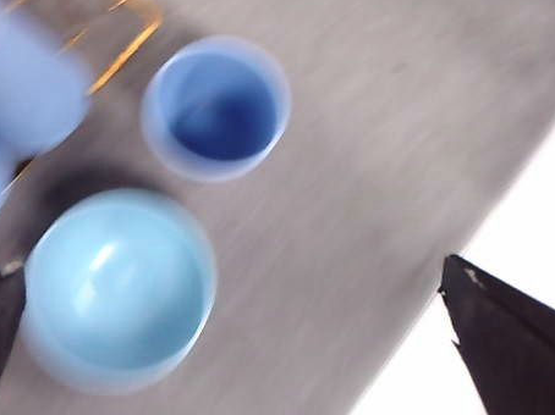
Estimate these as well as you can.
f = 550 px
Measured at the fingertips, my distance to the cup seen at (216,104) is 11 inches.
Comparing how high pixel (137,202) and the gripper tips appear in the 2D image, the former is higher.
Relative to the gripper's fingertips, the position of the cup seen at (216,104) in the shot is higher.
